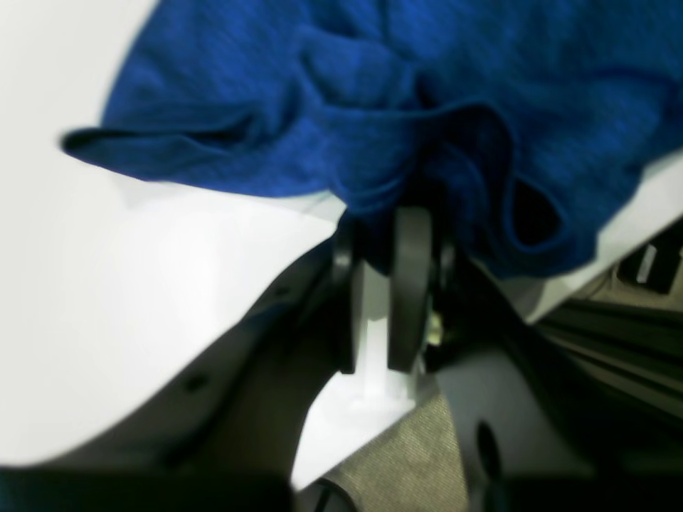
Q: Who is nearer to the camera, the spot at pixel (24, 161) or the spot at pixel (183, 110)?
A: the spot at pixel (183, 110)
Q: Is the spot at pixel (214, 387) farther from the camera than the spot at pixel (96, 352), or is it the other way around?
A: the spot at pixel (96, 352)
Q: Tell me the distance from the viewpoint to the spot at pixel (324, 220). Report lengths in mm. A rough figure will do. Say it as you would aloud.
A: one hundred fifty-four millimetres
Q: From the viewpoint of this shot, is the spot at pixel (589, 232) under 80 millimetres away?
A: no
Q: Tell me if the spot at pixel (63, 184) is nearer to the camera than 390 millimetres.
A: yes
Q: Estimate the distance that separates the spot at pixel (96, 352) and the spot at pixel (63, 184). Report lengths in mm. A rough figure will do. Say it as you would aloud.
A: seventy millimetres
